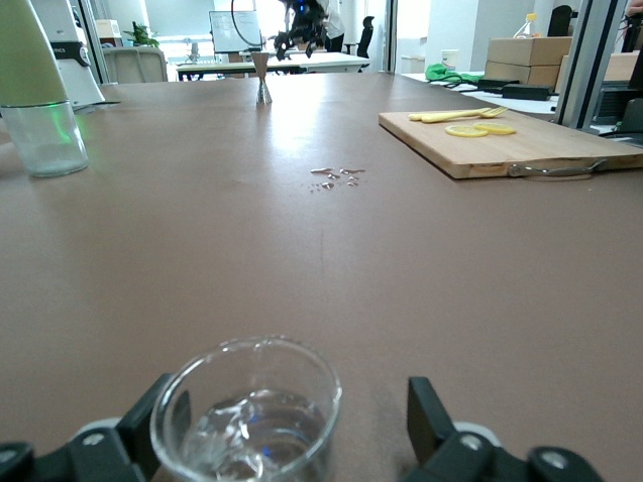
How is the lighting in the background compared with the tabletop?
Brighter, almost washed out
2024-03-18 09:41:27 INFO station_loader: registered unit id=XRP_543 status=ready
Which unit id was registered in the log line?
XRP_543
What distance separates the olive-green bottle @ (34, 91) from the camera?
The olive-green bottle @ (34, 91) sits about 44.2 centimetres away.
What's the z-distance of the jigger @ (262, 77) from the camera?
Somewhere near 97.4 centimetres.
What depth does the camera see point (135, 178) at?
It's roughly 45.9 centimetres from the lens.
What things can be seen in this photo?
There is a clear glass with liquid between black gripper fingers, a brown tabletop with a small spill, a cutting board with yellow slices and yellow tongs, a metal jigger, a green and clear bottle, cardboard boxes, and office furniture behind.
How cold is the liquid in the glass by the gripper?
I can't tell its temperature from a photo.
